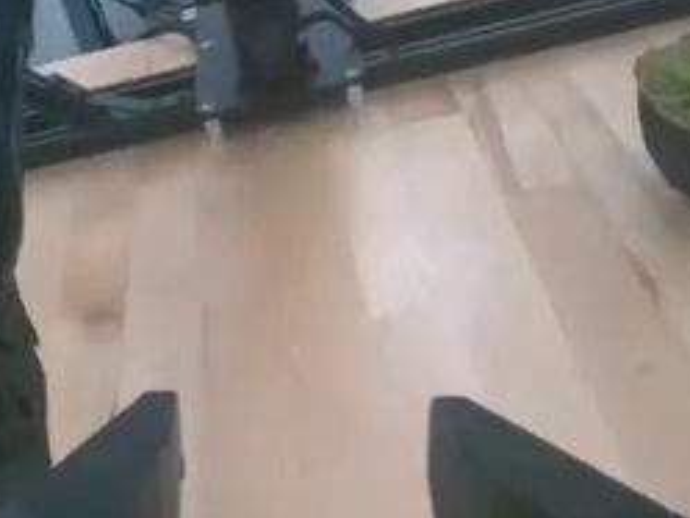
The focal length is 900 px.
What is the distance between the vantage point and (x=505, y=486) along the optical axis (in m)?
0.087

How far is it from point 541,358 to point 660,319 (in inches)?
2.36

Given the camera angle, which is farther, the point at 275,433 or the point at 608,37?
the point at 608,37

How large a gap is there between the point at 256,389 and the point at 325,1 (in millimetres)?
330

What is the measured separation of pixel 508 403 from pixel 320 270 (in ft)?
0.473

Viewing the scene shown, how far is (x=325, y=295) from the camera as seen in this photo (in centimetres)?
50.6

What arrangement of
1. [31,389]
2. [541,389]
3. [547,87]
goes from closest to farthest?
[31,389], [541,389], [547,87]

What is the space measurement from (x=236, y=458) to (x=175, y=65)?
0.415 m

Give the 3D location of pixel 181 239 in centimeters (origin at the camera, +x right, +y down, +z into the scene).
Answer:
(-10.5, -1.2, 56.9)

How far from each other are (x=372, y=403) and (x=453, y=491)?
1.118ft

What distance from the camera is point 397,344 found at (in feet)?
1.530

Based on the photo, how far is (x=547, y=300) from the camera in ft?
1.560

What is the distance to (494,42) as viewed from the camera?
2.202ft

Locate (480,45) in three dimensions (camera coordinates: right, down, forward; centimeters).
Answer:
(9.4, -15.1, 67.1)

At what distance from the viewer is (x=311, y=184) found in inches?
23.29

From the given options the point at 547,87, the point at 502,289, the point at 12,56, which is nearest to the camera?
the point at 12,56

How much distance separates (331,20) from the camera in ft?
2.220

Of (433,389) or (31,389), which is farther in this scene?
(433,389)

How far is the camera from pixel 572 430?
16.09 inches

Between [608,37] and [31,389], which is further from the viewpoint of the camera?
[608,37]

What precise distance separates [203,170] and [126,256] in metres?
0.095

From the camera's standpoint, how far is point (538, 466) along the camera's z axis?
90 millimetres

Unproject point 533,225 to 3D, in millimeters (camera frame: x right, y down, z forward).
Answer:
(103, -18, 523)
